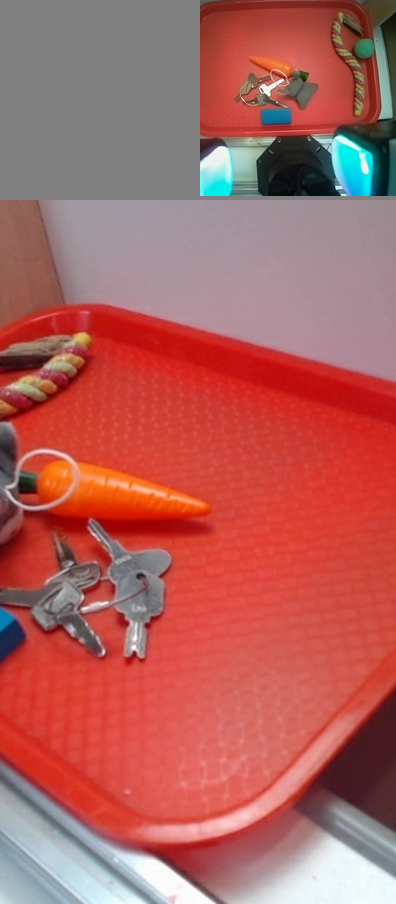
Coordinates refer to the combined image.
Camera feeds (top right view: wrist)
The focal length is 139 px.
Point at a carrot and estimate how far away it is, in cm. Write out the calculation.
Location: (274, 65)
Edge pixels: (250, 59), (292, 71)
Span in the image = √((292 − 250)² + (71 − 59)²) = 44 px
Real span ≈ 9.9 cm
Depth = focal length × real span ÷ span in the image = 139 × 9.9 ÷ 44 = 31.3 cm
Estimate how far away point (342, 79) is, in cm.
32.1
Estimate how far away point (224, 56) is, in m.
0.31
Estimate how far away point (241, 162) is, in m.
0.30
